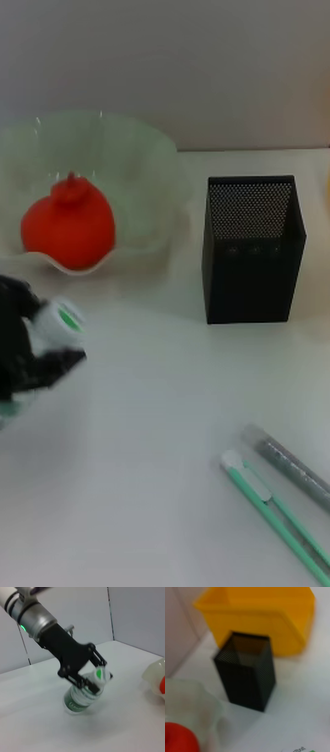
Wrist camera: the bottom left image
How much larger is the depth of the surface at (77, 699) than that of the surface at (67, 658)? 2.5 in
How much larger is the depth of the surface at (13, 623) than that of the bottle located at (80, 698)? 15.0 in
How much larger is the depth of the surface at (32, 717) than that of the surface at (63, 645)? 6.1 in
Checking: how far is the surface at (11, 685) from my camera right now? 28.3 in
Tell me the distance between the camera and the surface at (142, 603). 28.6 in
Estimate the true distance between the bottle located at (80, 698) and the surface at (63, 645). 4.5 in
